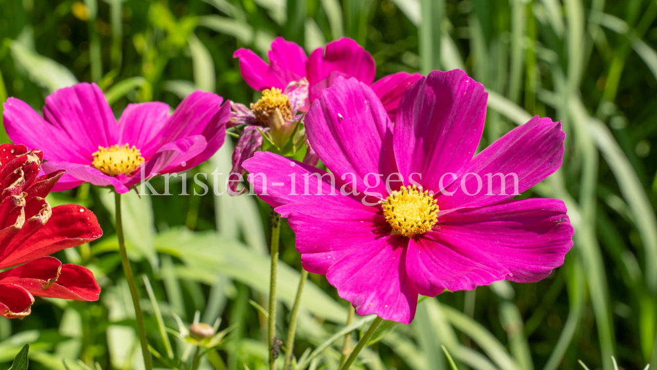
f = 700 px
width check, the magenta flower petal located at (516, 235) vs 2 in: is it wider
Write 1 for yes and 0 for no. 0
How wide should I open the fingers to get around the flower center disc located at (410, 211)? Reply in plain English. Around 0.5 in, I'd say.
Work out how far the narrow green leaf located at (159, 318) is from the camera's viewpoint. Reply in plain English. The narrow green leaf located at (159, 318) sits about 6.8 in away.
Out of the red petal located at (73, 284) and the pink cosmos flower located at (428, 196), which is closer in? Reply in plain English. Should be the red petal.
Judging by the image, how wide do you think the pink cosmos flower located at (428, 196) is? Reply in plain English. Maybe 3.0 in.
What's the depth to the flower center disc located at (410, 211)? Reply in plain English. I'd estimate 6.8 in.
